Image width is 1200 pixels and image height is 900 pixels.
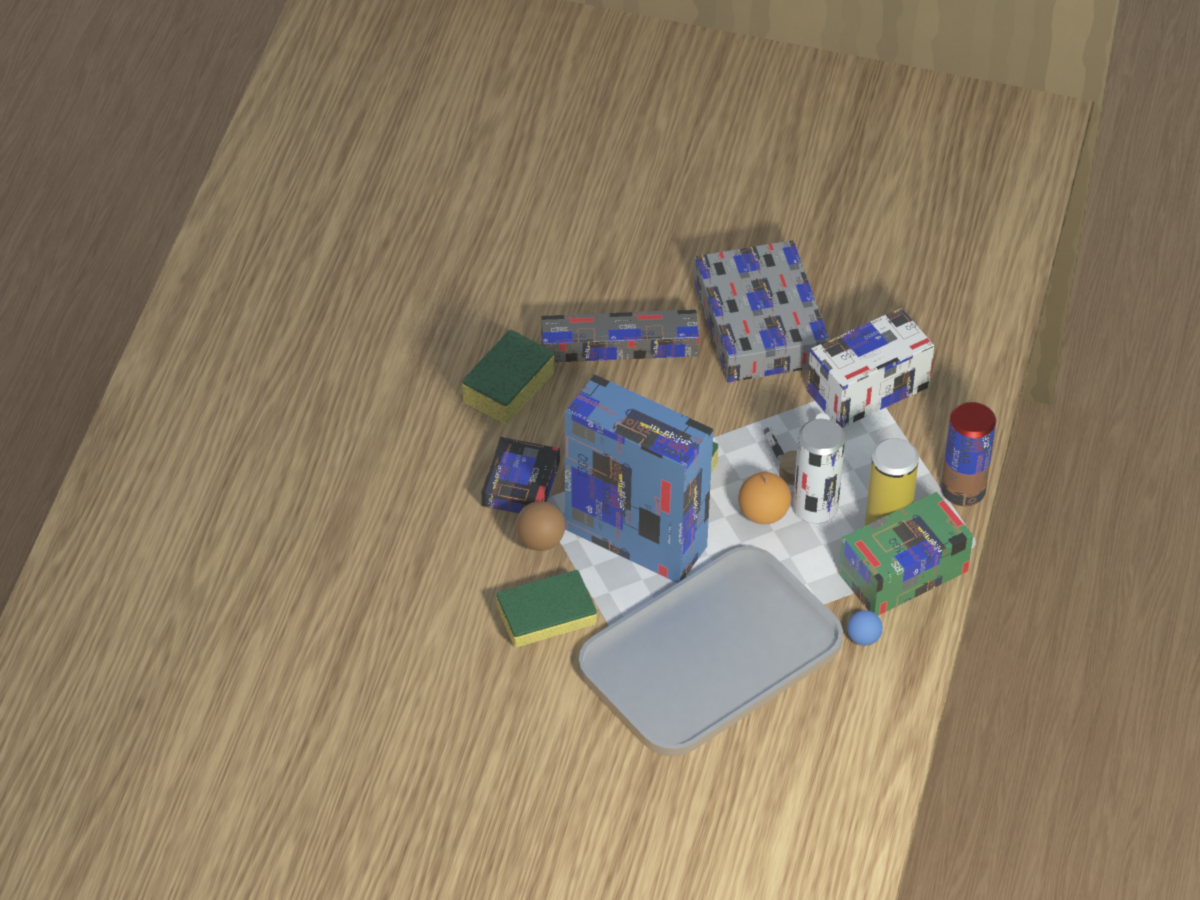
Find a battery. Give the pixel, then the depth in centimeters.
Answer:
(773,442), 414.9 centimeters

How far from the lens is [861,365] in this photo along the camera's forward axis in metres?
4.136

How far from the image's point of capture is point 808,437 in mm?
3994

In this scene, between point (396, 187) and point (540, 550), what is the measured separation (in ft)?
2.022

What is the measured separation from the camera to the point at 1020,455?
4935 millimetres

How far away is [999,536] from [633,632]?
3.302 feet

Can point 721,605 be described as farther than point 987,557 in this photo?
No

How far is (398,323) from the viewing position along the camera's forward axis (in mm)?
4277

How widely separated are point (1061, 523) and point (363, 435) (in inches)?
45.46

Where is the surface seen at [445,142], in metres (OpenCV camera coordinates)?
(-0.196, -0.390, 4.472)

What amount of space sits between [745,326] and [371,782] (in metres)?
0.757

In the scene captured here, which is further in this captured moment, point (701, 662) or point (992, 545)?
point (992, 545)

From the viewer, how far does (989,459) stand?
405.3 centimetres

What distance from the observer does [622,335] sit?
4.220 meters

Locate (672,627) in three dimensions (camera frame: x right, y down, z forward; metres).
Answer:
(0.082, 0.201, 3.985)

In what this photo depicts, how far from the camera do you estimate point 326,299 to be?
169.33 inches

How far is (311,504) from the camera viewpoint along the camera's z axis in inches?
161.36
